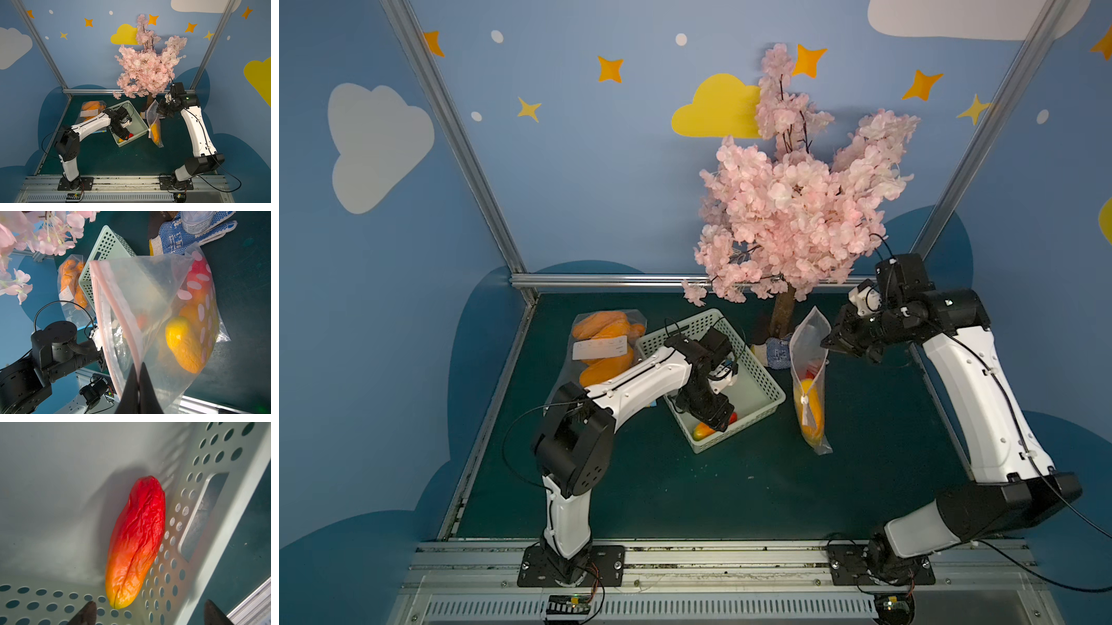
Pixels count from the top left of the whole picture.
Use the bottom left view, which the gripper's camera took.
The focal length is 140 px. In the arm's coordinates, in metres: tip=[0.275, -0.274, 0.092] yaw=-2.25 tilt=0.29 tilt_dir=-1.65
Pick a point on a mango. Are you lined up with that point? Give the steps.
Mango: pixel (136, 541)
Going straight down, the gripper lands at: (140, 571)
Offset right in the image ≈ -0.003 m
Offset up in the image ≈ 0.027 m
Image right, in the arm's axes = (cos(yaw), sin(yaw)) = (cos(-2.25), sin(-2.25)) = (-0.628, -0.778)
Image up, in the arm's axes = (-sin(yaw), cos(yaw)) = (0.778, -0.628)
Move = offset right × image right + offset up × image up = -0.003 × (-0.628, -0.778) + 0.027 × (0.778, -0.628) = (0.023, -0.015) m
Goal = tip + move = (0.275, -0.274) + (0.023, -0.015) = (0.298, -0.289) m
Distance to move = √(0.023² + (-0.015)²) = 0.027 m
Lined up (within 0.02 m)? 0.027 ≥ 0.02, so no
